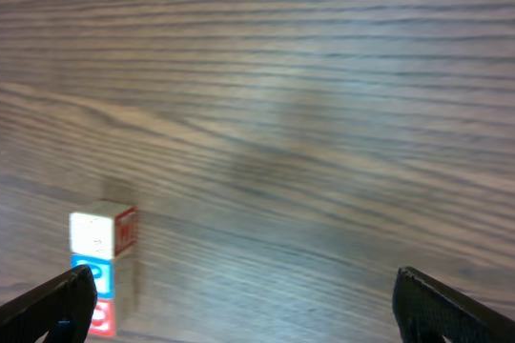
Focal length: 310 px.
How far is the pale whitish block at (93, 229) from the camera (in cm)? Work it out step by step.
True span ≈ 4.3 cm
Edges: (70, 229), (135, 229)
Span in pixels = 135 − 70 = 65 px
Depth = focal length × true span ÷ span in pixels = 310 × 4.3 ÷ 65 = 20.5 cm
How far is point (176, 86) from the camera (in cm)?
20.8
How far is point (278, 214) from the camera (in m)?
0.208
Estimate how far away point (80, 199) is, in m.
0.239
